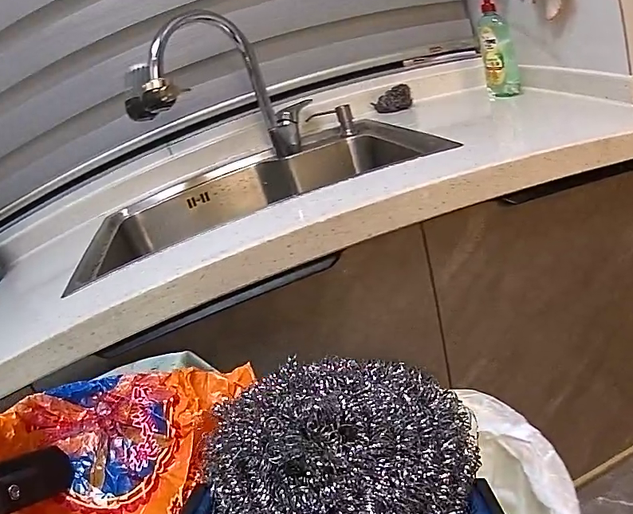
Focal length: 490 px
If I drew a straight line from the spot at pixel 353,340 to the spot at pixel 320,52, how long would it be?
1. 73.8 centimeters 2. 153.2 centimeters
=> 1. 73.8 centimeters
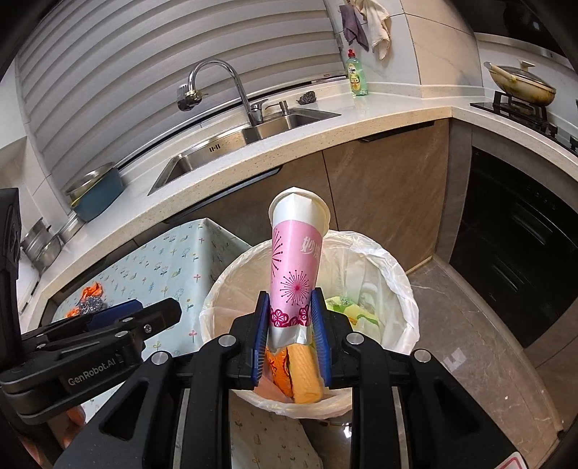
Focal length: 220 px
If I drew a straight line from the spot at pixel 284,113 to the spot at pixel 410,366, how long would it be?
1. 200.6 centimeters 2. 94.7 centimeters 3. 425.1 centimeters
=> 2. 94.7 centimeters
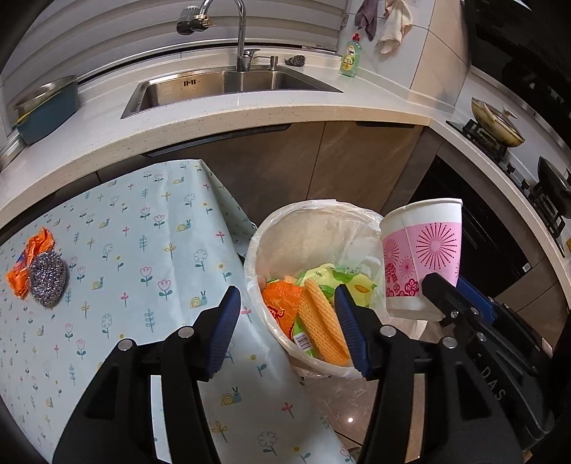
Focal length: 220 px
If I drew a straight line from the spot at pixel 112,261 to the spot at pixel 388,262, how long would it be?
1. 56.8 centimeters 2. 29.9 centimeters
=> 2. 29.9 centimeters
